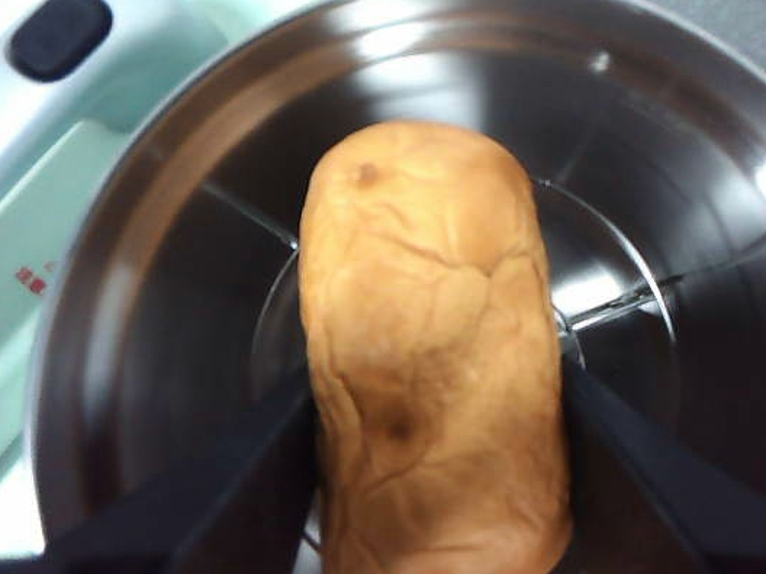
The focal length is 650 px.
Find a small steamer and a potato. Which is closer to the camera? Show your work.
Small steamer: pixel (122, 239), depth ≈ 12.3 cm
Potato: pixel (430, 315), depth ≈ 10.0 cm
Depths: 10.0 < 12.3
Closer: potato
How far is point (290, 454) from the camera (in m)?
0.098
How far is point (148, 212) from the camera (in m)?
0.126
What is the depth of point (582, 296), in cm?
17.1
